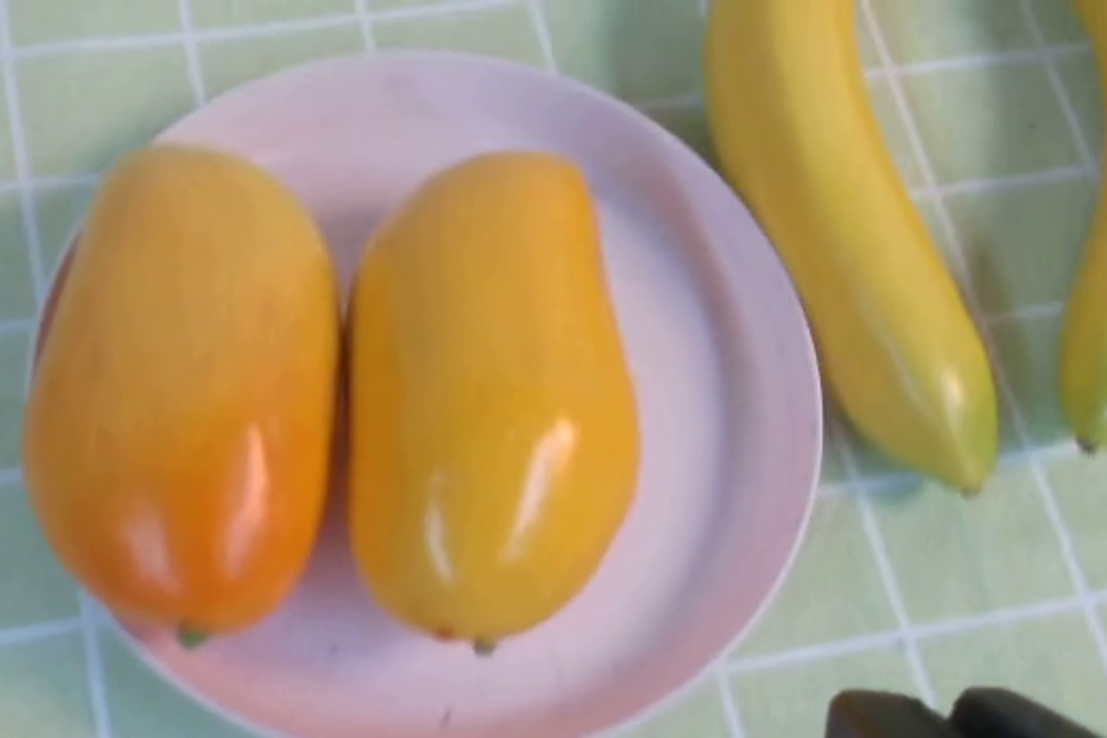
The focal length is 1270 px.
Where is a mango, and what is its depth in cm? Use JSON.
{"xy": [490, 384], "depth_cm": 25.6}
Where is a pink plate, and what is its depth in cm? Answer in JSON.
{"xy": [327, 675], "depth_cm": 29.5}
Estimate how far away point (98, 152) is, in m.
0.336
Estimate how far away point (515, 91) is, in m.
0.331
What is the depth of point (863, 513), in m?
0.319
